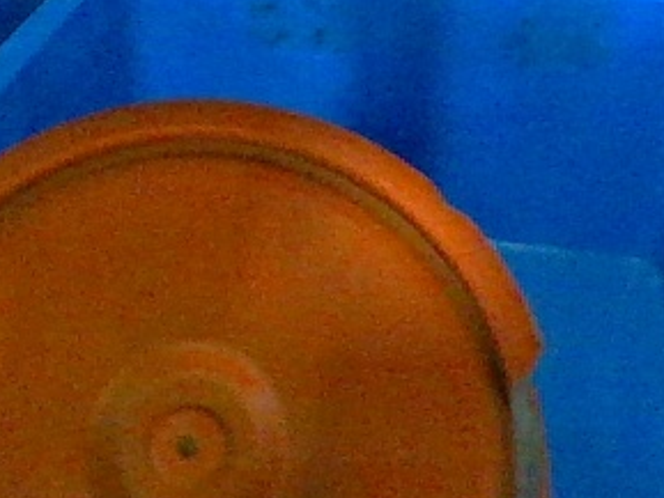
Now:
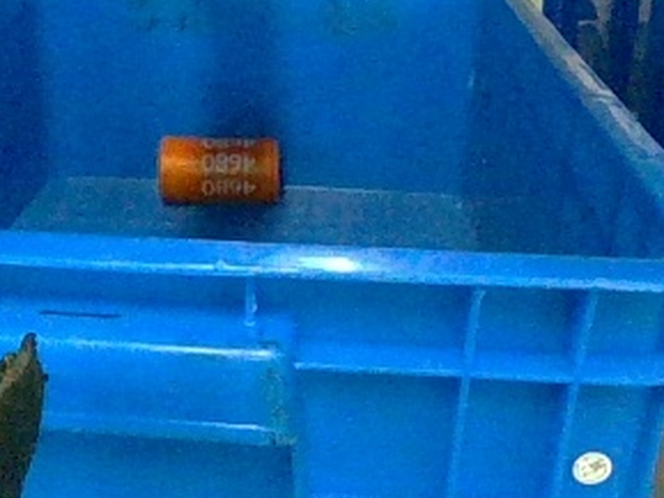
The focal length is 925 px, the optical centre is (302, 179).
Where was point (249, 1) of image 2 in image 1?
[409, 15]
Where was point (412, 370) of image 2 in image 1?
out of view
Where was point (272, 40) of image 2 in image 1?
[435, 65]
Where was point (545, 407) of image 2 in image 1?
out of view
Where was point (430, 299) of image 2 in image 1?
out of view
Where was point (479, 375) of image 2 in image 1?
out of view
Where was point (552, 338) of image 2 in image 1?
out of view
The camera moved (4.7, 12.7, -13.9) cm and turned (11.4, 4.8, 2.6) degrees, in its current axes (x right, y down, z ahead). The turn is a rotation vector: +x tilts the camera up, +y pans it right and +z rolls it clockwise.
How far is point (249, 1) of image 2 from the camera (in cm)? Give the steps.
Same point in image 1: (409, 15)
Lens distortion: small
With the camera's turn undone = (409, 15) rotated by (-11.4, -4.8, -2.6) degrees = (327, 198)
Parallax in y = 198 - 1 = 197 px
Pixels from centre = 198 - 179 = 19 px
Depth = (focal length * move down - pixels from centre * move ahead) / parallax = (925 * 12.7 - 19 * (-13.9)) / 197 = (11747.5 - (-264.1)) / 197 = 12011.6 / 197 = 61.0 cm
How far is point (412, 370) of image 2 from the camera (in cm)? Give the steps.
Same point in image 1: out of view, so can't triangulate
Depth: about 21.9 cm
